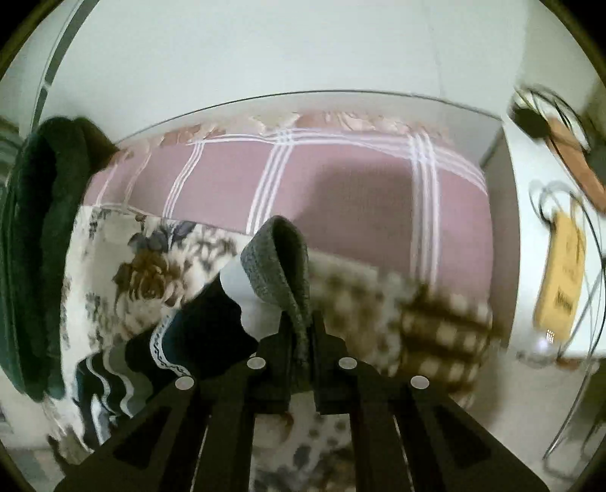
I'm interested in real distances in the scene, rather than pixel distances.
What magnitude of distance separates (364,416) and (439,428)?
0.94 inches

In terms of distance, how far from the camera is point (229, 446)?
4.1 centimetres

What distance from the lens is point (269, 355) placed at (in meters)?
0.081

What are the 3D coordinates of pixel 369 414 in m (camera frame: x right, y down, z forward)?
(0.019, 0.044, 0.051)

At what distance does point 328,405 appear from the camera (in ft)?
0.205

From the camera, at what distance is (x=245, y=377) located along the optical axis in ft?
0.221

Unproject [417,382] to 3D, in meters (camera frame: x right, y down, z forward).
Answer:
(0.039, 0.043, 0.063)

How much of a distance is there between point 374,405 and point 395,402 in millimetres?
11

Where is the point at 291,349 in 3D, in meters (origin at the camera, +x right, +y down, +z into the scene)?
(-0.004, 0.037, 0.088)

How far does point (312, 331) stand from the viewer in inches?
3.84

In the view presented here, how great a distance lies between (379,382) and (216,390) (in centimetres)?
5.3

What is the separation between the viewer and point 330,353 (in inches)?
3.28

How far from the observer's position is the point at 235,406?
5.5cm

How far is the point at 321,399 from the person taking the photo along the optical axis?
6.3 cm

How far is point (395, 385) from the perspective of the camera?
65 millimetres
